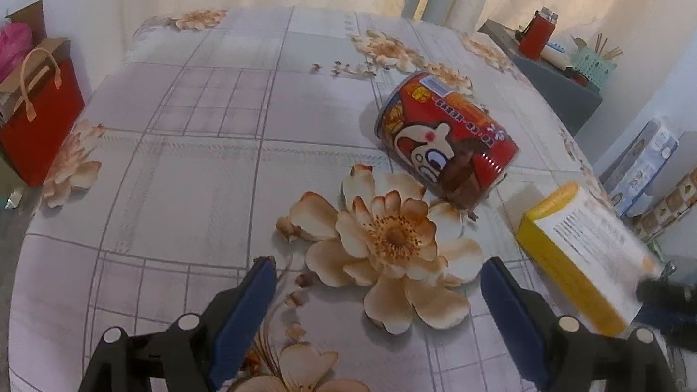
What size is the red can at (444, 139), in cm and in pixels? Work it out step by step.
Real size ≈ 8.9 cm
Endpoints: (391, 95), (497, 183)
Size in pixels = sqrt((497 - 391)^2 + (183 - 95)^2) = 138 px
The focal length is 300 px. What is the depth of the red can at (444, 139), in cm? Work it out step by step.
Distance from the camera = focal length * real size / size in pixels = 300 * 8.9 / 138 = 19.3 cm
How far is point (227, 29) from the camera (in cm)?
29.5
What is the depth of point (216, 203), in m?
0.163
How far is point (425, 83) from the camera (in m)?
0.189
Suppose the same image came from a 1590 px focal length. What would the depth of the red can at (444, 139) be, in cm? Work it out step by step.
Distance from the camera = focal length * real size / size in pixels = 1590 * 8.9 / 138 = 102.5 cm
